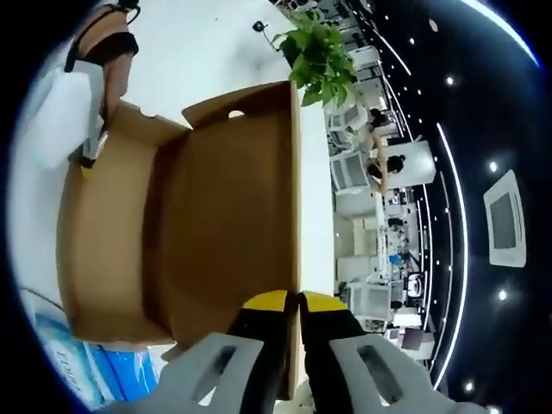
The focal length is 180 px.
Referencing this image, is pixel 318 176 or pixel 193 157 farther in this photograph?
pixel 318 176

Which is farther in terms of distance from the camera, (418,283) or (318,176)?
(418,283)

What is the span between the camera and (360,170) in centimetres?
193.9

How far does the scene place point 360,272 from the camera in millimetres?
2508

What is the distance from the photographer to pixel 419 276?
2.25 m

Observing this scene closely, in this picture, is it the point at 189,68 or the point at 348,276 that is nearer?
the point at 189,68

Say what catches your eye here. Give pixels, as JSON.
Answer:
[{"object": "green potted plant", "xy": [315, 52]}, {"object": "tissue pack", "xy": [112, 371]}]

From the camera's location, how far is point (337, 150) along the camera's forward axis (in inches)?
99.38

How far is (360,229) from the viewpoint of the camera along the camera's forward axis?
3915mm

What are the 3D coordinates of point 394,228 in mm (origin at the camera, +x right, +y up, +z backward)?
(3192, -535, -4794)

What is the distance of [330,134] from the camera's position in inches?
94.53

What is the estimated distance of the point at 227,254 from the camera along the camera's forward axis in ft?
0.51

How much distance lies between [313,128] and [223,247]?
81.0 cm

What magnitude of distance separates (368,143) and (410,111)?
4128 mm

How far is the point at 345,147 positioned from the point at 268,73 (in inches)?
84.65

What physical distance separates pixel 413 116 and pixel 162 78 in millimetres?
6039

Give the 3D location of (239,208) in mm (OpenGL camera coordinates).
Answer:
(-45, 2, -163)

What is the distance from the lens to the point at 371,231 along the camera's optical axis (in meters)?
3.79
